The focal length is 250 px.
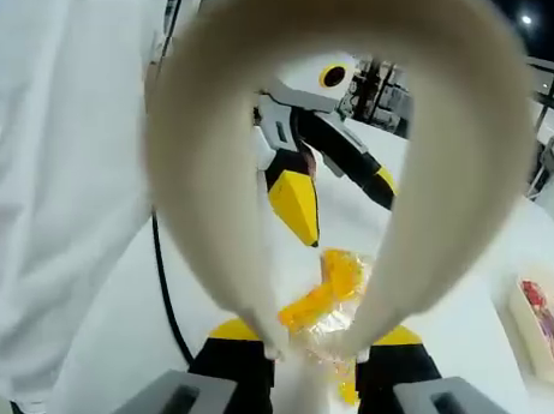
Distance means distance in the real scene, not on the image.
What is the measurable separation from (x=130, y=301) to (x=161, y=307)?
0.02 m

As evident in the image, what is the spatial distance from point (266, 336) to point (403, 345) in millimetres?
49

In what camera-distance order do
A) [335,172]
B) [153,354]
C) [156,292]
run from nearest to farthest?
[153,354]
[156,292]
[335,172]

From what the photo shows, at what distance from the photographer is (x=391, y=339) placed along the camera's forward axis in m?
0.08

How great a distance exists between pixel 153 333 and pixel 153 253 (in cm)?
6.2

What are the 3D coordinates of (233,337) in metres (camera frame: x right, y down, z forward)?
(-0.017, 0.049, 0.085)

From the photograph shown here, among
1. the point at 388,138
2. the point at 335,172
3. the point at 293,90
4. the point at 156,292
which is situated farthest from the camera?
the point at 388,138

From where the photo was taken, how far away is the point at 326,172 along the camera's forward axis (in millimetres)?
328

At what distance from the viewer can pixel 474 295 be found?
7.40 inches

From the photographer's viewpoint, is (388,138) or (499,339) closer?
(499,339)

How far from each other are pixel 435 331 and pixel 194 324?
0.568 feet

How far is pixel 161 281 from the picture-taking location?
5.88 inches

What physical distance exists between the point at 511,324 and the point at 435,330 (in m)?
0.12

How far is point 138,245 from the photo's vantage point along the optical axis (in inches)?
6.59

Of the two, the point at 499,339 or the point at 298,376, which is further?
the point at 499,339

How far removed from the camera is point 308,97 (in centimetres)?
20.5

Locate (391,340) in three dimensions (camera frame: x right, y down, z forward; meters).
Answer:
(0.041, 0.050, 0.078)

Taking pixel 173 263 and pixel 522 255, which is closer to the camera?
pixel 173 263

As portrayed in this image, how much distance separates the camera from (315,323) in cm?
13.5

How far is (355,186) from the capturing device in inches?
12.28

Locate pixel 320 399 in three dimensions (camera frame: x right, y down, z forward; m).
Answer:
(0.019, 0.104, 0.107)

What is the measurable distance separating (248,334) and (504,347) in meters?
0.24

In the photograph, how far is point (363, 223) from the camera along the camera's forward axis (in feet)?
0.82
